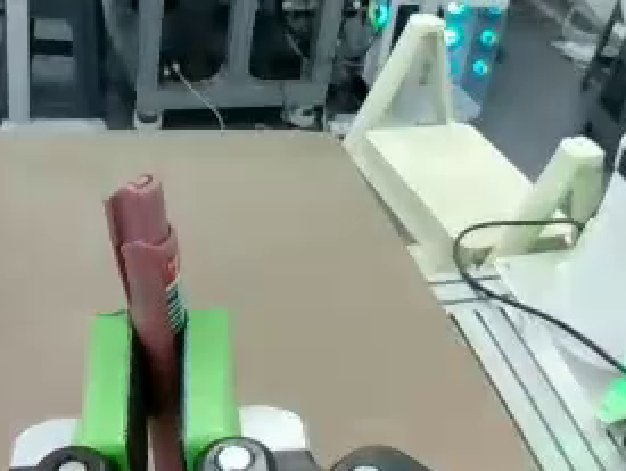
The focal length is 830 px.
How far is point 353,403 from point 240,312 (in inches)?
4.21

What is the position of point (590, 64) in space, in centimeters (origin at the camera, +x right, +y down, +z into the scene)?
(120.0, -68.9, 334.2)

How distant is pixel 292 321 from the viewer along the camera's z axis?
0.58 m

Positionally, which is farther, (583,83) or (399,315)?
(583,83)

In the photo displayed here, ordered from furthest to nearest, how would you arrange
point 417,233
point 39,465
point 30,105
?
1. point 30,105
2. point 417,233
3. point 39,465

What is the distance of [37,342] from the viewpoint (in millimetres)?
515

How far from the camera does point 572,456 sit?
2.297ft

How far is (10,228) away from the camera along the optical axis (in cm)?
60.1

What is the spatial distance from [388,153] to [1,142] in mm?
640

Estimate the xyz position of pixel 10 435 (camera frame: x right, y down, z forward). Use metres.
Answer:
(-0.172, 0.121, 0.451)

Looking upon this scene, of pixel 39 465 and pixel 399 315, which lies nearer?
pixel 39 465

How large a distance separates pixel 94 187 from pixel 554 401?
18.25 inches

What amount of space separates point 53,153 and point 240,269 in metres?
0.21

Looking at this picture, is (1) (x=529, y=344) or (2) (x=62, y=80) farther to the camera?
(2) (x=62, y=80)

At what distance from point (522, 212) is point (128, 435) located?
0.93 m

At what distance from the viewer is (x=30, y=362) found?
0.50 m

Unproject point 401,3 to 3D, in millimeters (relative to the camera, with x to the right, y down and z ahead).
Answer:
(293, -719, 2521)

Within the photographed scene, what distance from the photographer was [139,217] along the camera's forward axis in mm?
128

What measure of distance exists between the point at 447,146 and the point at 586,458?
638 mm

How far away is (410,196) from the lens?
44.99 inches

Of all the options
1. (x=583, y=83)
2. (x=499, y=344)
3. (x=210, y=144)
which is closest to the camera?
(x=210, y=144)

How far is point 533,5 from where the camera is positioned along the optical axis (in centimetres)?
390.4

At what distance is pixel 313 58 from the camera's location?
2.59m
